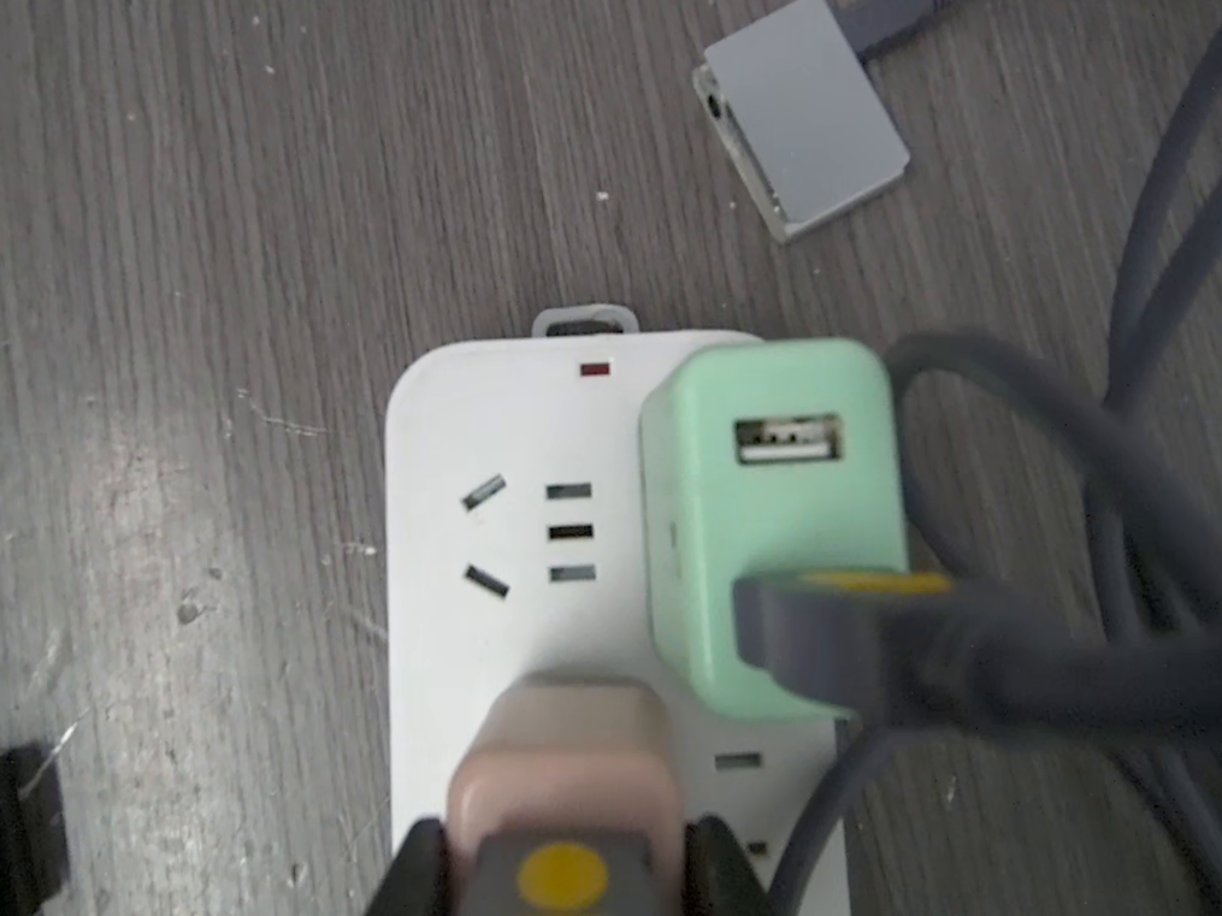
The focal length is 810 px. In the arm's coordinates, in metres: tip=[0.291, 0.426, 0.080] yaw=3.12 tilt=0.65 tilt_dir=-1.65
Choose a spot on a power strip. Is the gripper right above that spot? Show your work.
Power strip: at (514, 550)
Spot straight below the gripper: (585, 856)
Gap right in the picture ≈ -0.010 m
Gap up in the picture ≈ 0.033 m
Picture right, in the arm's axes = (cos(yaw), sin(yaw)) = (cos(3.12), sin(3.12)) = (-1.000, 0.022)
Picture up, in the arm's axes = (-sin(yaw), cos(yaw)) = (-0.022, -1.000)
Move = gap right × picture right + gap up × picture up = -0.010 × (-1.000, 0.022) + 0.033 × (-0.022, -1.000) = (0.009, -0.033) m
Goal = tip + move = (0.291, 0.426) + (0.009, -0.033) = (0.300, 0.393) m
Distance to move = √(0.009² + (-0.033)²) = 0.034 m
Lined up (within 0.02 m)? 0.034 ≥ 0.02, so no
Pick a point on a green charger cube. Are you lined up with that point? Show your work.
Green charger cube: at (771, 420)
Spot straight below the gripper: (585, 856)
Gap right in the picture ≈ 0.021 m
Gap up in the picture ≈ 0.046 m
Picture right, in the arm's axes = (cos(yaw), sin(yaw)) = (cos(3.12), sin(3.12)) = (-1.000, 0.022)
Picture up, in the arm's axes = (-sin(yaw), cos(yaw)) = (-0.022, -1.000)
Move = gap right × picture right + gap up × picture up = 0.021 × (-1.000, 0.022) + 0.046 × (-0.022, -1.000) = (-0.022, -0.046) m
Goal = tip + move = (0.291, 0.426) + (-0.022, -0.046) = (0.269, 0.380) m
Distance to move = √((-0.022)² + (-0.046)²) = 0.051 m
Lined up (within 0.02 m)? 0.051 ≥ 0.02, so no
